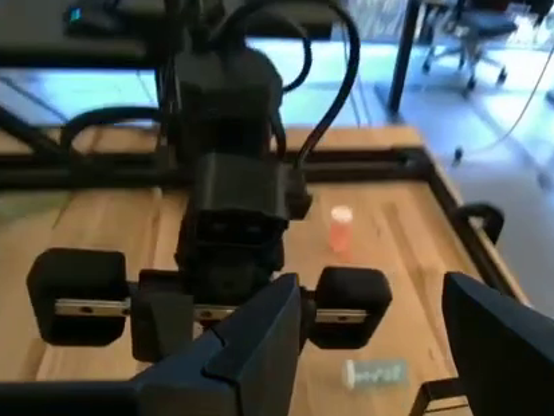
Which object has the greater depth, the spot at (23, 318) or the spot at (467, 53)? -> The spot at (467, 53)
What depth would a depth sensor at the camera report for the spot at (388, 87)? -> 302.0 cm
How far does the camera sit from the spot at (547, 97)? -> 305.0 cm
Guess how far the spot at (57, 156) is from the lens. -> 62.1 cm
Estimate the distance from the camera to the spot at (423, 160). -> 71.2 cm
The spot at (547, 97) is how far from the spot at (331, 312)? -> 356.6 cm
